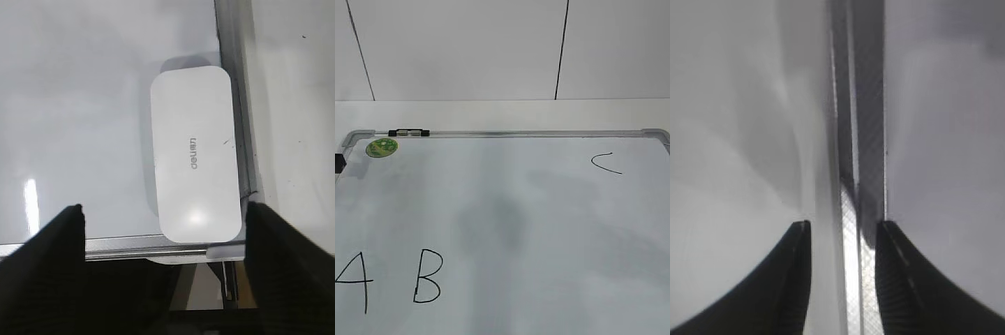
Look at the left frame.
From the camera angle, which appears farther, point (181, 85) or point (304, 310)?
point (181, 85)

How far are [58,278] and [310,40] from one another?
273 millimetres

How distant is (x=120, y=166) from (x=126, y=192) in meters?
0.024

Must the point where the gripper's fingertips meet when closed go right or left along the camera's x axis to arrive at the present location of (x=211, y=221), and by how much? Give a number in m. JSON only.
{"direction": "right", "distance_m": 0.035}

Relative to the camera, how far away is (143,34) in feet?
0.995

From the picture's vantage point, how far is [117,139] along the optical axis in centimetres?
30.9

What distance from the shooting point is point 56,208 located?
321mm

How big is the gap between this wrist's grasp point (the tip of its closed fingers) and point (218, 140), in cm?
14.8

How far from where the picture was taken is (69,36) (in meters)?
0.316

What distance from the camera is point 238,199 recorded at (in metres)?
0.256

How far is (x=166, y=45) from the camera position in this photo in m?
0.300

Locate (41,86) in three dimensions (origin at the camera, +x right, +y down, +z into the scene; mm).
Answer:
(-119, -77, 323)

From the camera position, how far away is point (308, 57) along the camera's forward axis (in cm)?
28.2

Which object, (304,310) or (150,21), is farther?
(150,21)

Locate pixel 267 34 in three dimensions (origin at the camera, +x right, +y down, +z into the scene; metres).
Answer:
(0.084, -0.113, 0.286)

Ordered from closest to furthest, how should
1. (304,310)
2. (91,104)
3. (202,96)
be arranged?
(304,310) < (202,96) < (91,104)

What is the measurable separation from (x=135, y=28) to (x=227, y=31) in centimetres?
8.2

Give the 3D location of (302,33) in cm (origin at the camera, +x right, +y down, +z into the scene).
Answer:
(11.2, -11.1, 28.2)

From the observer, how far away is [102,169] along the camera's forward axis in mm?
312

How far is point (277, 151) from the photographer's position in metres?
0.287

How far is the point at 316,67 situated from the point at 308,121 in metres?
0.044

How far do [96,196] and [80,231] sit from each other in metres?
0.202

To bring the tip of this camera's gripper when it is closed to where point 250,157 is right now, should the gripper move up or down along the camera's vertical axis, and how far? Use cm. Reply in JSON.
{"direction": "up", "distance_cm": 2.9}

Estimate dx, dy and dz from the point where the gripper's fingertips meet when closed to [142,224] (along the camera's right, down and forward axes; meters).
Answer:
(-0.021, 0.030, 0.184)

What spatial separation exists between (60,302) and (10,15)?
1.048 feet

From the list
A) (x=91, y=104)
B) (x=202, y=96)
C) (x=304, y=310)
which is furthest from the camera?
(x=91, y=104)
